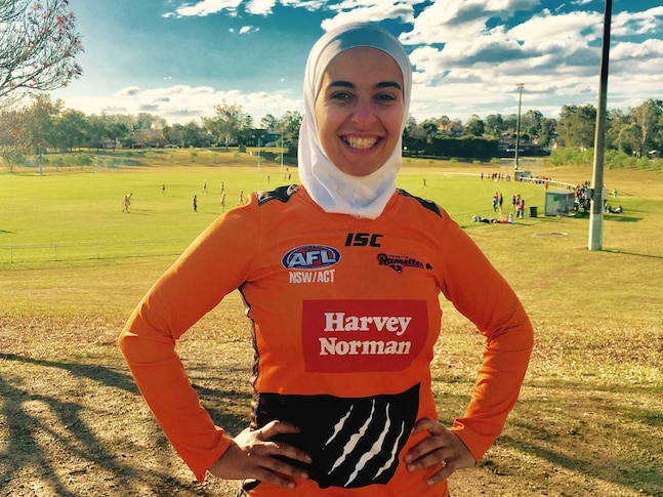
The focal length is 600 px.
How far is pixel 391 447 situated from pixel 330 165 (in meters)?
1.01

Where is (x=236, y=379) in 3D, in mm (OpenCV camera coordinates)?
(-1168, 1604, 7308)

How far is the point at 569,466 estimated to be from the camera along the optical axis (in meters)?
4.98

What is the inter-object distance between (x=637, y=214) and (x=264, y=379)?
4706 cm

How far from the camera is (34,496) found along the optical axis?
14.0ft

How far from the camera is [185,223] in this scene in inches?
1562

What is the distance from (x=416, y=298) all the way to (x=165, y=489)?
320cm

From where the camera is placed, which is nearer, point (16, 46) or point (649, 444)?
point (649, 444)

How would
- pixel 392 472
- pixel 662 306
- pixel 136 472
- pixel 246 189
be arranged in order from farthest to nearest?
pixel 246 189 → pixel 662 306 → pixel 136 472 → pixel 392 472

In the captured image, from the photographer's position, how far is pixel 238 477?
202 centimetres

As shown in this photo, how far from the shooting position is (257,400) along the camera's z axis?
6.97 feet

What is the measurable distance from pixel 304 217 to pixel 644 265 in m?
25.0

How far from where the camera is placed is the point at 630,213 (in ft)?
145

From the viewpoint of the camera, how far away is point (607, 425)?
231 inches

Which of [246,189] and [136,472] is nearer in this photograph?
[136,472]

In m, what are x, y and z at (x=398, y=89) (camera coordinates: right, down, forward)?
(0.24, -0.57, 2.19)

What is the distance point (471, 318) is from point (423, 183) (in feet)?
222

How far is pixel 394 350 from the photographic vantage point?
6.78 feet

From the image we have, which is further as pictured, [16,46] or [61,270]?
[61,270]

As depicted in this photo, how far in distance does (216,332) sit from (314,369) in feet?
31.6

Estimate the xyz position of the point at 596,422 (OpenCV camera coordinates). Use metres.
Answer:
(2.53, 1.67, 5.93)

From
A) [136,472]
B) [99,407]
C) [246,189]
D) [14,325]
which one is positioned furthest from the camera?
[246,189]

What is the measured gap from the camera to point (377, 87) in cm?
215
